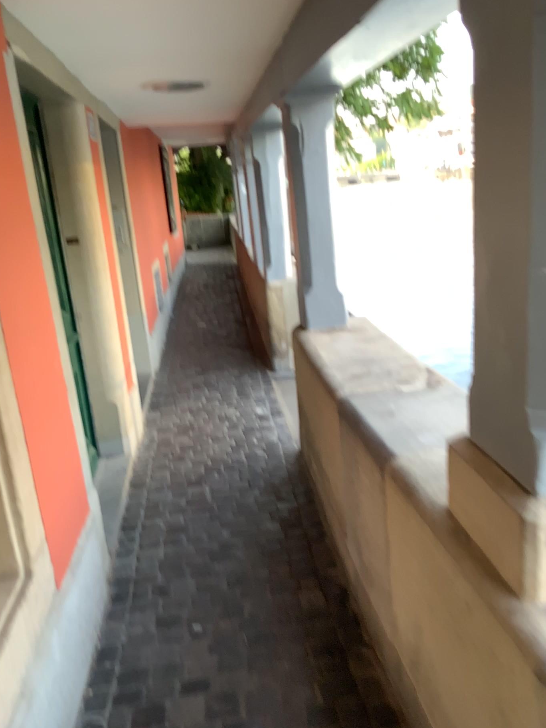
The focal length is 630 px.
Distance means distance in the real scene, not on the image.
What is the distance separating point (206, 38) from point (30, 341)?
1495 mm

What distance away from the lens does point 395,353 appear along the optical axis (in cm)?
272

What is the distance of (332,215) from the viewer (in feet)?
11.9

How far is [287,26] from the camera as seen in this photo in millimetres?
2495

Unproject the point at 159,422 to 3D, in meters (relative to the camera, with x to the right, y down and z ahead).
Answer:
(-0.77, 0.39, 4.29)

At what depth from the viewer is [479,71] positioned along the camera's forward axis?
1.08 meters

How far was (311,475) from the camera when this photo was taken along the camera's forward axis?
305 centimetres

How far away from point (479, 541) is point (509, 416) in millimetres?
280

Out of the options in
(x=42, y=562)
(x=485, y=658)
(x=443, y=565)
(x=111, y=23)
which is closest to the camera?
(x=485, y=658)

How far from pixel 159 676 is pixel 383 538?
0.86 metres

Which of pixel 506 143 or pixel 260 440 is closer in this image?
pixel 506 143

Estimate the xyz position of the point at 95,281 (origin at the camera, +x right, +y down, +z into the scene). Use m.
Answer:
(-0.98, -0.46, 3.52)

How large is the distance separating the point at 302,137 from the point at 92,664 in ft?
7.76

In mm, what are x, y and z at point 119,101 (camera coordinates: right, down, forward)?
(-933, -1599, 3856)

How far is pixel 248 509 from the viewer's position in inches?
119

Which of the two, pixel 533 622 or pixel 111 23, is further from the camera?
pixel 111 23

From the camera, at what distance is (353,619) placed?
222cm

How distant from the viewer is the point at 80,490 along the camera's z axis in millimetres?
2261

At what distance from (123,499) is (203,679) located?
1381 millimetres

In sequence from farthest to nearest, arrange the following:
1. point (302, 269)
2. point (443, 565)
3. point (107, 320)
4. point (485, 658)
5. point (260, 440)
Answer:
point (260, 440) > point (107, 320) > point (302, 269) > point (443, 565) > point (485, 658)

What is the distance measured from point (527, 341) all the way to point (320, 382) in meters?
1.48

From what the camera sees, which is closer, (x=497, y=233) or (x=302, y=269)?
(x=497, y=233)

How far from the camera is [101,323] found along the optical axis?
140 inches
